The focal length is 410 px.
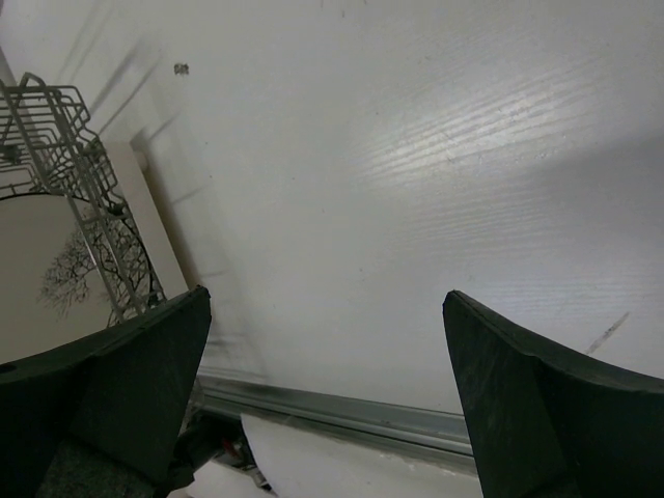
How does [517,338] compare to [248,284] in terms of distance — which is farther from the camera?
[248,284]

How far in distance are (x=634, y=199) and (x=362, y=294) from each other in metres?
0.22

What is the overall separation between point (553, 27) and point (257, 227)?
315 millimetres

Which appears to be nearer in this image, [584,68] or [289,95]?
[584,68]

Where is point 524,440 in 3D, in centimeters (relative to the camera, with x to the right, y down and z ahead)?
(3.8, 4.0, 8.3)

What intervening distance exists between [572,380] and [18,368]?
0.332 feet

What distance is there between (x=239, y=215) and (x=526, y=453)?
1.328 ft

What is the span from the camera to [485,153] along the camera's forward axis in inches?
10.13

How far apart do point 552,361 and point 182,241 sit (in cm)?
54.1

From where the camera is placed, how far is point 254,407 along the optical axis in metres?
0.58

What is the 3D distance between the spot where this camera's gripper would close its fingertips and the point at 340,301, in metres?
0.24

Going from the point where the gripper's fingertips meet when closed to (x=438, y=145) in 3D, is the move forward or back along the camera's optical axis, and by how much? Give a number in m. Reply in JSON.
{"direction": "forward", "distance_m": 0.126}

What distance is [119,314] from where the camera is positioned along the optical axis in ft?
1.63

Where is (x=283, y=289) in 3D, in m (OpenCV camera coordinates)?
(-0.062, 0.048, 0.442)

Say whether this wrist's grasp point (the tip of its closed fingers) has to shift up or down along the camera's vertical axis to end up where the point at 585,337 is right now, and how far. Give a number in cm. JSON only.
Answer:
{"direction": "down", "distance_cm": 3.9}

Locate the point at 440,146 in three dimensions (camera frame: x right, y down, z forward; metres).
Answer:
(0.067, -0.067, 0.275)

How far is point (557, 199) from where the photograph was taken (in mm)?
239

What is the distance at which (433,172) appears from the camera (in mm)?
285

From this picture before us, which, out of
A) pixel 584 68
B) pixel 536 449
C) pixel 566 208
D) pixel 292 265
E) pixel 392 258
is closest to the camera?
pixel 536 449

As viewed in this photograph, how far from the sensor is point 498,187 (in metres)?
0.26

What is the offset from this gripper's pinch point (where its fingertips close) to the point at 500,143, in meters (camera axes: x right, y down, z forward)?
(0.104, -0.082, 0.100)

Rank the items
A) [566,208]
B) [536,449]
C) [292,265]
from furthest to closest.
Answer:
[292,265]
[566,208]
[536,449]

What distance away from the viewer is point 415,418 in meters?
0.38

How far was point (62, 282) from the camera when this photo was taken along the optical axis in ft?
1.55

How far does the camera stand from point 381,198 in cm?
32.0

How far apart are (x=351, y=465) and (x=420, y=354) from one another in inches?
7.80

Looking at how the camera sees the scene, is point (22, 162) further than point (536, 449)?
Yes
